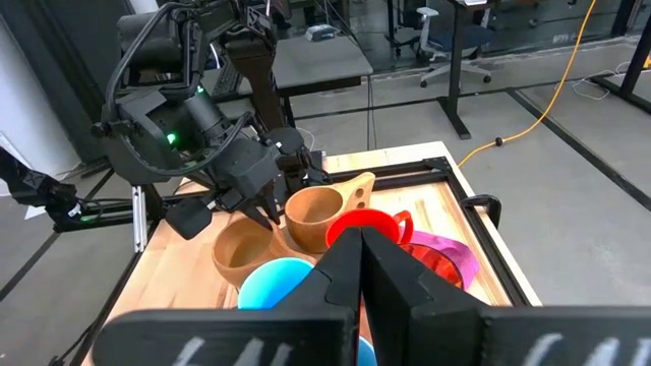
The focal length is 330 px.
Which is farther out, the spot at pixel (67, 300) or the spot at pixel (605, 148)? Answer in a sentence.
In this photo, of the spot at pixel (67, 300) and the spot at pixel (605, 148), the more distant one is the spot at pixel (605, 148).
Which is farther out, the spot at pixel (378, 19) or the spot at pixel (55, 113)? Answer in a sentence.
In this photo, of the spot at pixel (378, 19) and the spot at pixel (55, 113), the more distant one is the spot at pixel (378, 19).
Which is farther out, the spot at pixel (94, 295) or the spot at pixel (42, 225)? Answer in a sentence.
In this photo, of the spot at pixel (94, 295) and the spot at pixel (42, 225), the more distant one is the spot at pixel (42, 225).
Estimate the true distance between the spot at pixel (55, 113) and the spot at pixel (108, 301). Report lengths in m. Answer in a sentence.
Measured in 3D, the distance from the spot at pixel (55, 113) to the spot at pixel (108, 301) is 2.79 metres.
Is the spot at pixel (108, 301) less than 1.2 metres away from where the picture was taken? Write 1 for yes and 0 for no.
1
